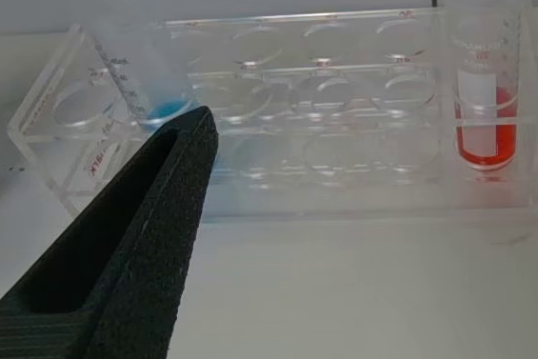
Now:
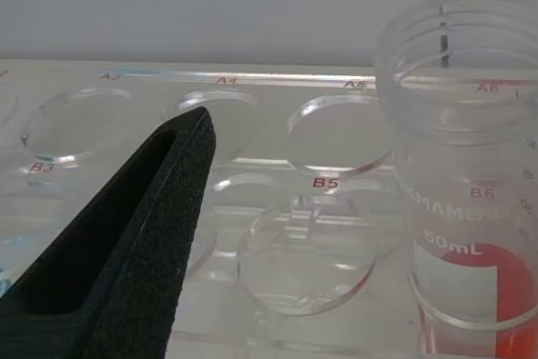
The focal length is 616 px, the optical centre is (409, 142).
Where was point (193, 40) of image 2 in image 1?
[260, 4]
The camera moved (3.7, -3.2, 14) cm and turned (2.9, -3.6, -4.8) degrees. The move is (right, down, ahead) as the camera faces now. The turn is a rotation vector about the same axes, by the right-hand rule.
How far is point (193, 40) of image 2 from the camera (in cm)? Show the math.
Same point in image 1: (260, 4)
Lens distortion: small
Corrected for the turn = (260, 4) rotated by (-2.9, 3.6, 4.8) degrees = (312, 28)
Parallax in x = 312 - 193 = 119 px
Pixels from centre = 312 - 409 = -97 px
Depth = (focal length · move right - pixels from centre · move ahead) / parallax = (616 · 3.7 - (-97) · 14) / 119 = (2279.2 - (-1358)) / 119 = 3637.2 / 119 = 30.6 cm
